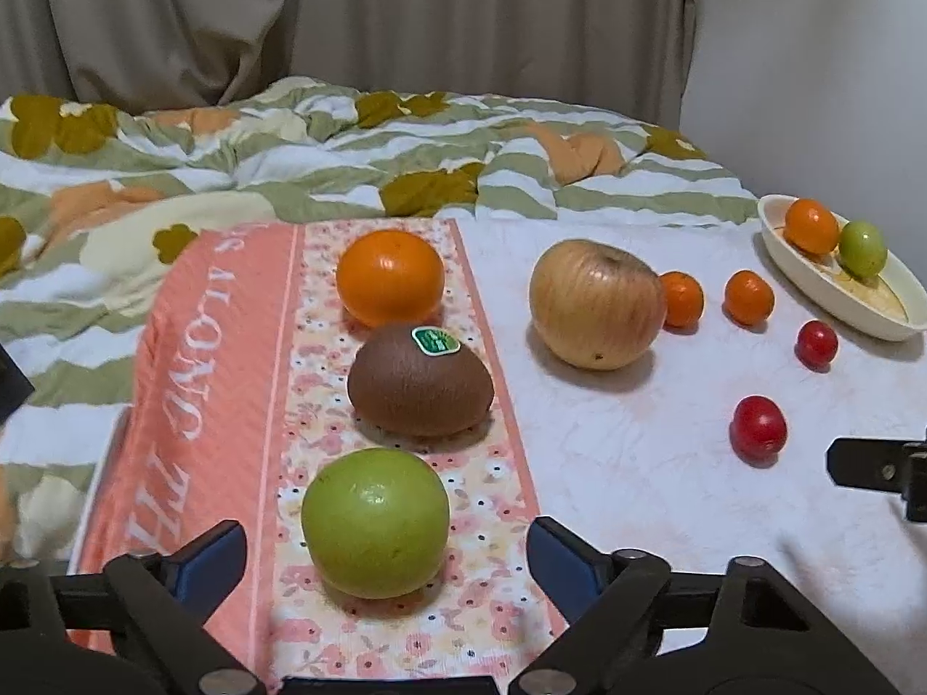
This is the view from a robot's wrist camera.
In the picture, if the red tomato at pixel (758, 431) slid a little to the left, would the sideways gap between the red tomato at pixel (758, 431) and the green fruit at pixel (375, 513) widen?
(A) no
(B) yes
Answer: A
Is it a mistake to think the red tomato at pixel (758, 431) is larger in real life than the large brownish fruit at pixel (597, 300)?
(A) yes
(B) no
Answer: A
For a person standing opposite the camera and facing it, which side of the large brownish fruit at pixel (597, 300) is the red tomato at pixel (758, 431) on from their point of view, left or right?
(A) right
(B) left
Answer: B
An arrow in the image starts at the green fruit at pixel (375, 513) and ends at the large brownish fruit at pixel (597, 300). Ignoring vertical movement, which way does it point, right or left?
(A) left
(B) right
Answer: B
If the items were numbered upward starting from the bottom of the picture, which of the large brownish fruit at pixel (597, 300) or the green fruit at pixel (375, 513) gets the smaller number?
(A) the green fruit
(B) the large brownish fruit
Answer: A
